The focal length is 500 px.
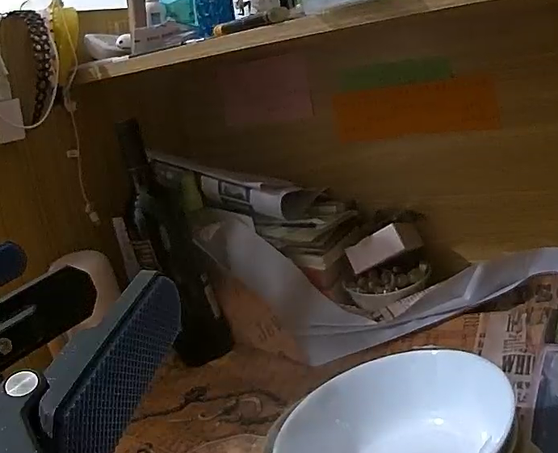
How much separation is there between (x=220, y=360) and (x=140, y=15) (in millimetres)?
400

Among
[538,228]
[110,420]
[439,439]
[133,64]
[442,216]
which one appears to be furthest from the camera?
[442,216]

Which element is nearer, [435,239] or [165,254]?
[165,254]

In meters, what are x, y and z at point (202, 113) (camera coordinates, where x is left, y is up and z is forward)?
(0.121, 0.169, 0.748)

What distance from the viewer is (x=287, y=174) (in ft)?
2.297

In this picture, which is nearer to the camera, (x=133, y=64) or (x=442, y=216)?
(x=133, y=64)

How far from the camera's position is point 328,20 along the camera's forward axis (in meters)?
0.354

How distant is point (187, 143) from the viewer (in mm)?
778

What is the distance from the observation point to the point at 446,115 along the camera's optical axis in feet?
1.787

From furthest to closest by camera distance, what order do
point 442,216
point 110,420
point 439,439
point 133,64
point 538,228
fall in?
point 442,216, point 538,228, point 133,64, point 439,439, point 110,420

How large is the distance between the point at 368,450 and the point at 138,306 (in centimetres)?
26.7

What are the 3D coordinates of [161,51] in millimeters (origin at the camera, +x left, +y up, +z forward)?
(122, 166, 462)

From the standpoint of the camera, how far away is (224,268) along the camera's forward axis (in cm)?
58.3

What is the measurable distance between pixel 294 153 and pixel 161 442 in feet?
1.371

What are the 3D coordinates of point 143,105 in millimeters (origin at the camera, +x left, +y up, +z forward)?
(197, 163, 678)

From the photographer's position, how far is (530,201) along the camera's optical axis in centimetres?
52.7

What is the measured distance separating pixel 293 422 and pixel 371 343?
23.1 centimetres

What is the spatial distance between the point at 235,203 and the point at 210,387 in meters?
0.217

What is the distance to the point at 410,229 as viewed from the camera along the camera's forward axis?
1.975 feet

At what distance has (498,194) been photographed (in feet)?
1.790

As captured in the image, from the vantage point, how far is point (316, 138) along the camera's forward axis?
65.4 centimetres

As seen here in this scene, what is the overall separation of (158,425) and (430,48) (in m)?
0.505

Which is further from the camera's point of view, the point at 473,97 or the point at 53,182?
the point at 53,182
